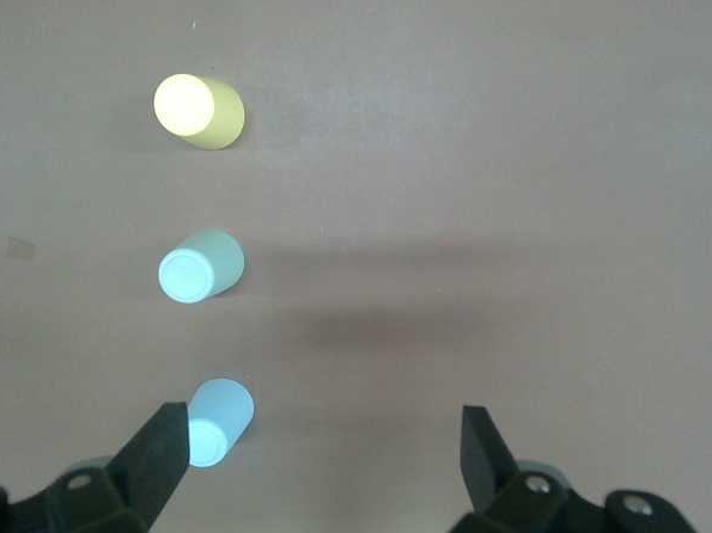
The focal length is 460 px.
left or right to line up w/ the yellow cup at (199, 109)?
Left.
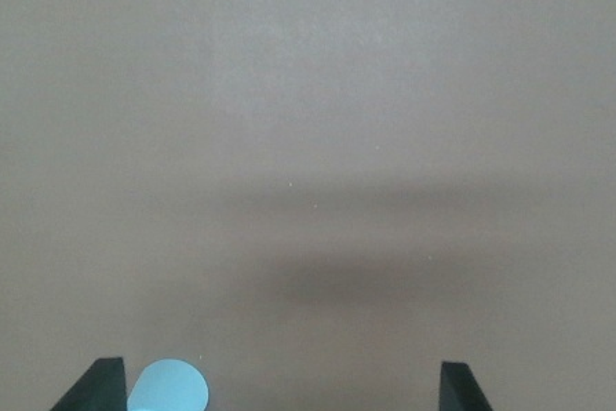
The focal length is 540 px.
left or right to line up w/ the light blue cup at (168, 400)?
Left.
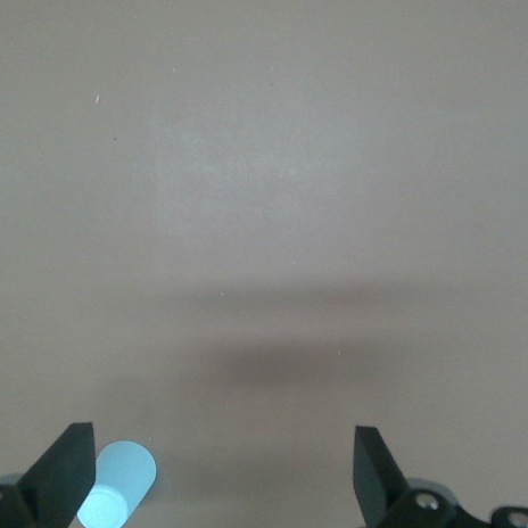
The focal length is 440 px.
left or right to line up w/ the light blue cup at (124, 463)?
Left.
